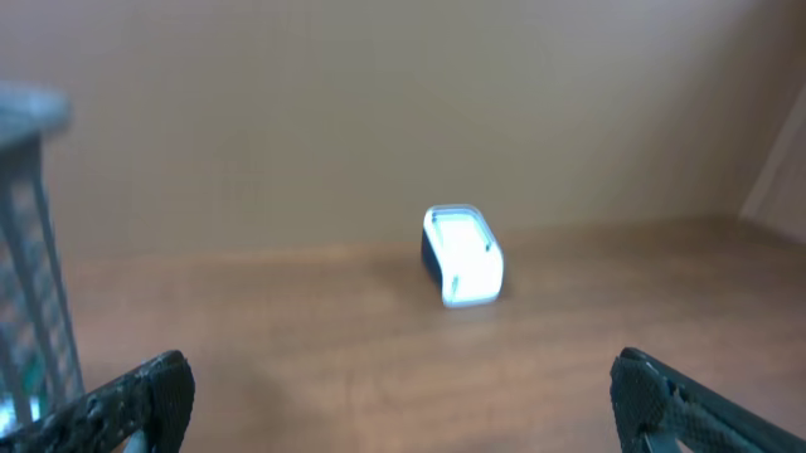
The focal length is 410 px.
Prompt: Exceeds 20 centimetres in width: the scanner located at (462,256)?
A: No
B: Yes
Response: A

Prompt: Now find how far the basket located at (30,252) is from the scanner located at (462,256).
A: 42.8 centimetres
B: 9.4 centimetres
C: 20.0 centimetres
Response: A

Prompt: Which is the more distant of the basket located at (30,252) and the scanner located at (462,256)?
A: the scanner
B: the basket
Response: A

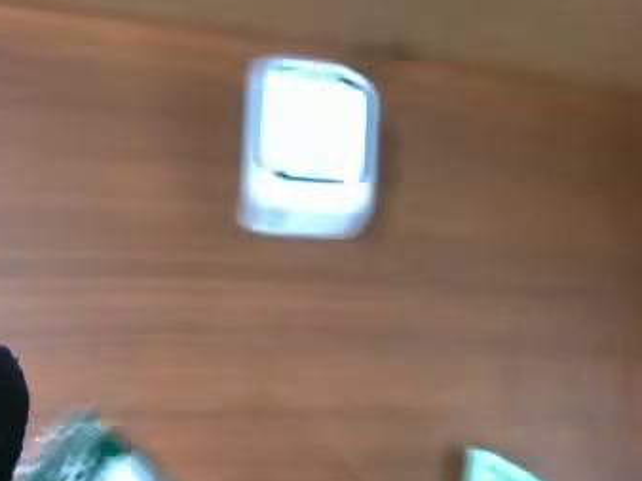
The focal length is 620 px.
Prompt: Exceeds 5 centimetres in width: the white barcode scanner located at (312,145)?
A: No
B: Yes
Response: B

